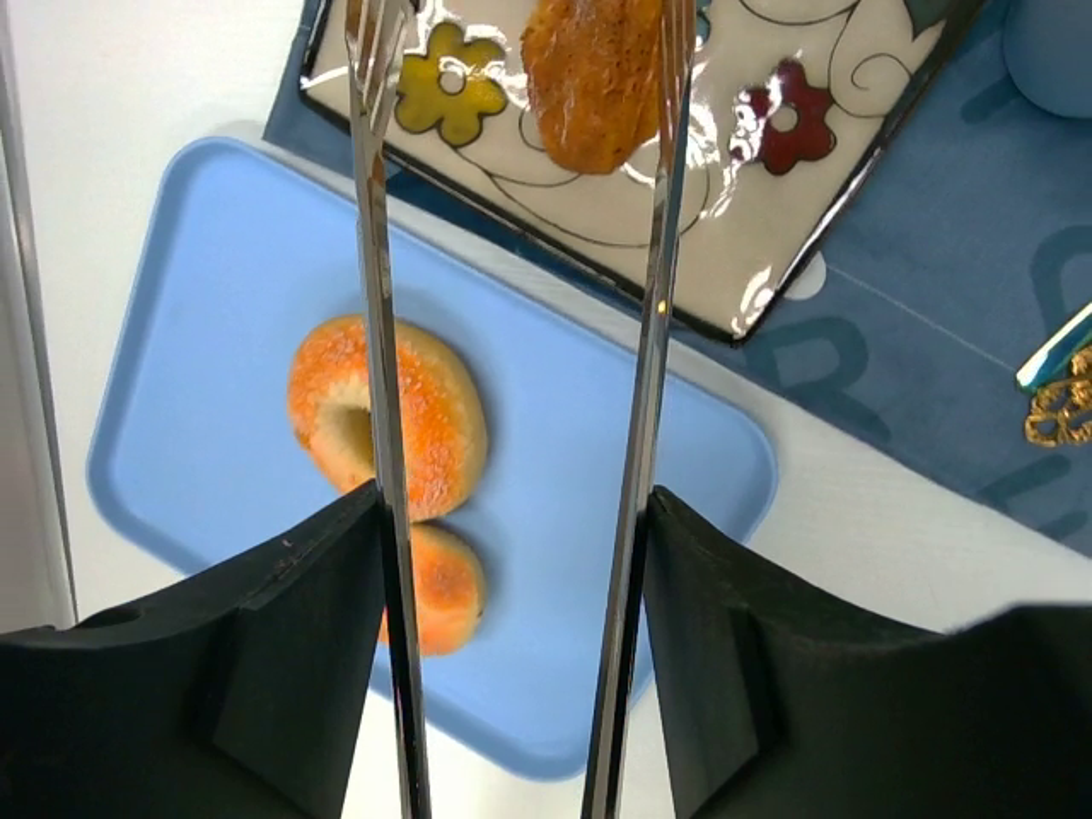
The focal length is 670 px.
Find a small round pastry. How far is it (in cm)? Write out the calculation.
Position in the image: (449, 579)
Opposite edges: (445, 531), (455, 650)
Size in pixels = sqrt((455 - 445)^2 + (650 - 531)^2) = 119 px
True size: about 5.6 cm
Depth = focal length * true size / size in pixels = 670 * 5.6 / 119 = 31.5 cm
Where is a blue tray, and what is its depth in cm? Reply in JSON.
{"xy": [198, 473], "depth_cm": 34.9}
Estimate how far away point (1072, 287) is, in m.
0.241
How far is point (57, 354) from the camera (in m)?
0.353
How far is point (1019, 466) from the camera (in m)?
0.261
